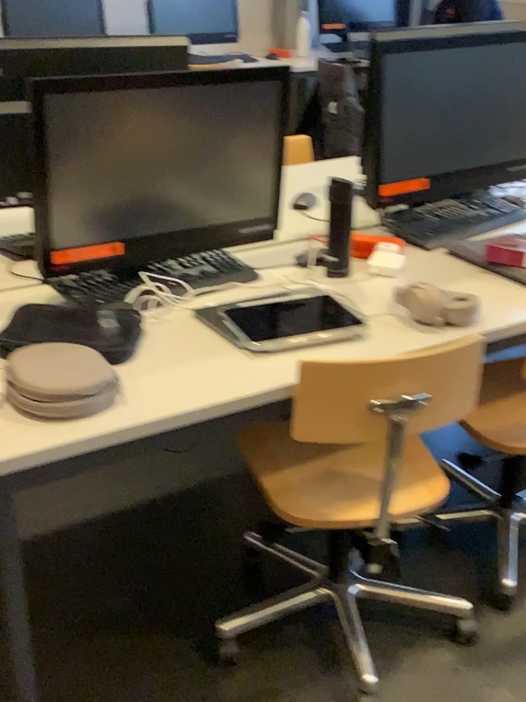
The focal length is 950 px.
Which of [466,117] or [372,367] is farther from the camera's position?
[466,117]

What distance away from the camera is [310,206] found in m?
2.50

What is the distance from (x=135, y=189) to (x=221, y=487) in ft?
3.21

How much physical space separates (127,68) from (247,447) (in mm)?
884

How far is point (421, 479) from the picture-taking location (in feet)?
6.73

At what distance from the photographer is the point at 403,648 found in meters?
2.10

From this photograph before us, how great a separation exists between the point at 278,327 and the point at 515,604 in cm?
94

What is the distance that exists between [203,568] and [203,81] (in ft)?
3.77

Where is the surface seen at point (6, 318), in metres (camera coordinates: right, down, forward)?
(-0.50, -0.06, 1.87)

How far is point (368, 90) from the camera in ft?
7.67

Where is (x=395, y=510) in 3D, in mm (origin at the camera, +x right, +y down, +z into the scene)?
(280, 337, 1992)

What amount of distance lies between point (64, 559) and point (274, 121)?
1.18 m

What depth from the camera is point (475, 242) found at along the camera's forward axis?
97.4 inches

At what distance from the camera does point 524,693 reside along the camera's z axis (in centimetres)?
197

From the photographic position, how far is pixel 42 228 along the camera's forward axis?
1.93 m

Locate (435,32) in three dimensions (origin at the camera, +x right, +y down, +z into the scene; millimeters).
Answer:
(434, -801, 2410)

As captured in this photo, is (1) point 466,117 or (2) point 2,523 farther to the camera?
(1) point 466,117

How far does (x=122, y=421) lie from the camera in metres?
1.54

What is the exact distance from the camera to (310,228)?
245 cm

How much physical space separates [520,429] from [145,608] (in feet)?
3.18
